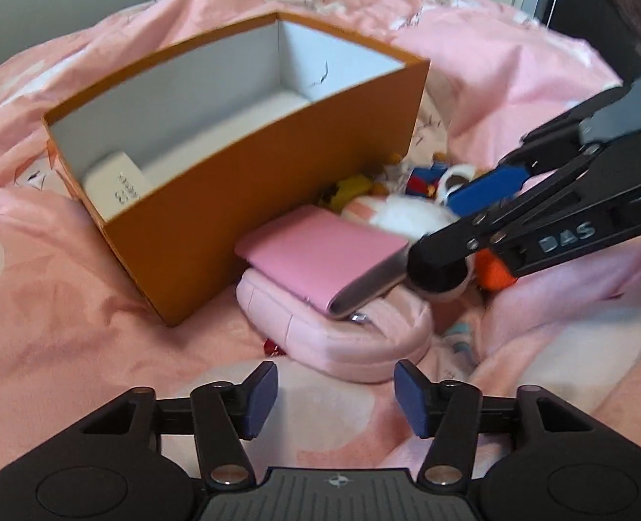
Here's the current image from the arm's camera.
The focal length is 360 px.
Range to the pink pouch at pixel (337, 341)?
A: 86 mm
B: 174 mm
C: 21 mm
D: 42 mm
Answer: B
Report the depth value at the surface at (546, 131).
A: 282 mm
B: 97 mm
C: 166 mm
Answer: C
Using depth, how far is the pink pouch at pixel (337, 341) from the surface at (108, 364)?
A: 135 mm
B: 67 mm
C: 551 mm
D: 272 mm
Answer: A
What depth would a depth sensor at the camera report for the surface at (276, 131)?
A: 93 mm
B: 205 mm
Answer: B
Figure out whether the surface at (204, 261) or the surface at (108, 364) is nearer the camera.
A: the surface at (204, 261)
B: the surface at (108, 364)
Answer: B
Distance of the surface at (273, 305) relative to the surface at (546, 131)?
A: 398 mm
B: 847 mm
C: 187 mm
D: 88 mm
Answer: C
